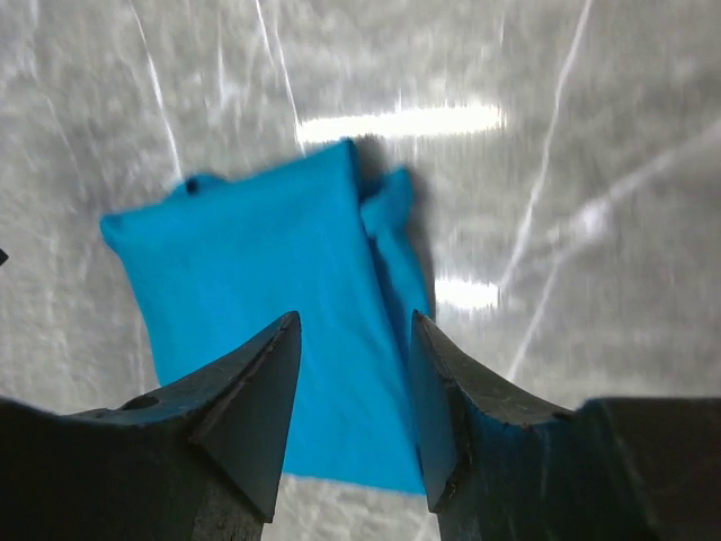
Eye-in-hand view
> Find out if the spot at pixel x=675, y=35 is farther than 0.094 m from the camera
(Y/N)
Y
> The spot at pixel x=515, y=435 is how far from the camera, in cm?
approx. 4.4 cm
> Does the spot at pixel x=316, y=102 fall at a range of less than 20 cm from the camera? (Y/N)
N
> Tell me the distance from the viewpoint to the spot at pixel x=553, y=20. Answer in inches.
approx. 7.3 in
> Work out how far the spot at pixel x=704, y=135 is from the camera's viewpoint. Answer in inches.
approx. 6.8 in
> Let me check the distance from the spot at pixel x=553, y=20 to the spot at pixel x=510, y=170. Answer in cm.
approx. 6.4 cm
